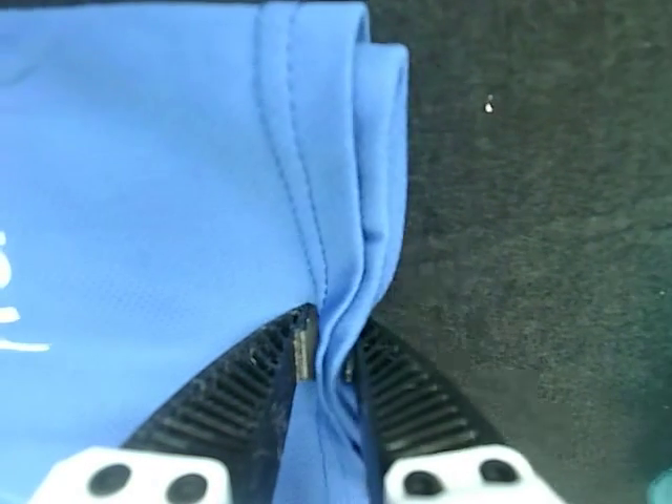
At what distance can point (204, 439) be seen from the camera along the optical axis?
3.42 inches

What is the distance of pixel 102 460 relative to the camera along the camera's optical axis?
7.6 cm

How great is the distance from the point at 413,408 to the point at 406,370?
1.1cm

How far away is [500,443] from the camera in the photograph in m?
0.085

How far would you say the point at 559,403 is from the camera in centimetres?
13.3

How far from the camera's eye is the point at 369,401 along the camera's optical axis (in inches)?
3.72

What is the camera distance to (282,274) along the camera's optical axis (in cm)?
12.8

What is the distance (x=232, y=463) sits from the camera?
0.273ft

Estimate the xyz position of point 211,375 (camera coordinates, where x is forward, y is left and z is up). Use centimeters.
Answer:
(10.1, 2.5, -2.7)

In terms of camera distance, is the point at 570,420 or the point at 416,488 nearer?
the point at 416,488

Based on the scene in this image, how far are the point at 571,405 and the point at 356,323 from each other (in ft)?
0.222

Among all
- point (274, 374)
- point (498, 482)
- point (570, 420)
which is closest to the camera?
point (498, 482)

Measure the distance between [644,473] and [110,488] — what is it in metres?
0.151

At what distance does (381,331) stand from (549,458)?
74mm

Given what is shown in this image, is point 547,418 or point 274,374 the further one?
point 547,418

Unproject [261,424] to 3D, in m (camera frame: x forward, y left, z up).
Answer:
(0.091, 0.013, -0.034)

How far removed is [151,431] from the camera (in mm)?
88
